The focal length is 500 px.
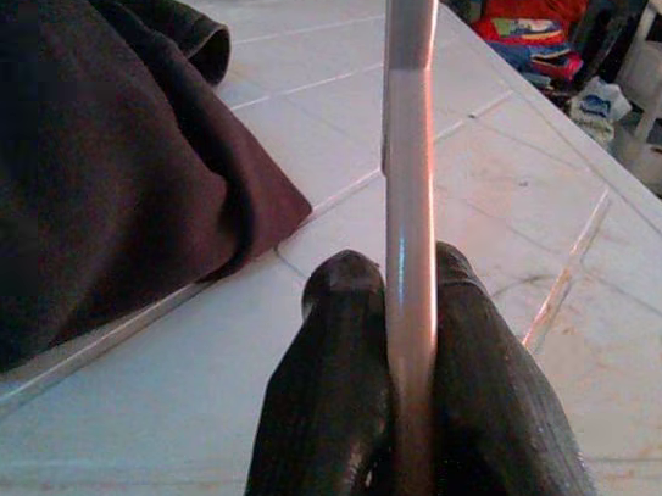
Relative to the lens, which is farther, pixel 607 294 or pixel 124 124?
pixel 607 294

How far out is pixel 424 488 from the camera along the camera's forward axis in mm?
64

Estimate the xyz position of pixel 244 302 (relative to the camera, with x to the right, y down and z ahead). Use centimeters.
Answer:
(-2.8, 1.8, 16.1)

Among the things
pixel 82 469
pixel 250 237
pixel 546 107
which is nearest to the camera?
pixel 82 469

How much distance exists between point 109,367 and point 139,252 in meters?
0.032

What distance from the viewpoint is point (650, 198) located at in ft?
0.862

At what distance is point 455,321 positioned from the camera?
0.219 feet

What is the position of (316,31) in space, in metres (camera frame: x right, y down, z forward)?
(-0.014, -0.209, 0.471)

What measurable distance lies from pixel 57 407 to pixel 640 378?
171 millimetres

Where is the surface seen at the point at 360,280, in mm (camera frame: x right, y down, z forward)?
(5, 5, 76)

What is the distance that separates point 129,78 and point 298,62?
0.255m

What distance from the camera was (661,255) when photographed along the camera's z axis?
0.709ft

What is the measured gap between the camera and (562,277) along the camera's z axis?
0.654 ft

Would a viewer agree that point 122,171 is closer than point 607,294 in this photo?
Yes

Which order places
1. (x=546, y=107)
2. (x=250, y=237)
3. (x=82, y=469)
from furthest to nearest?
(x=546, y=107) > (x=250, y=237) > (x=82, y=469)

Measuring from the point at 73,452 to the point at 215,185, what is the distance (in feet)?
0.270

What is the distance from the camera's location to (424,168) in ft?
0.250

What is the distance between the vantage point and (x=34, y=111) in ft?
0.404

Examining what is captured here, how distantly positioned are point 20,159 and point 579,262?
0.662 feet

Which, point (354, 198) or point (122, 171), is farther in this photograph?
point (354, 198)

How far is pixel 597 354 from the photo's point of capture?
0.166 meters

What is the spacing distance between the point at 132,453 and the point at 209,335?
0.039 m

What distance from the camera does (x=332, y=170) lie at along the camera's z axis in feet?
0.805
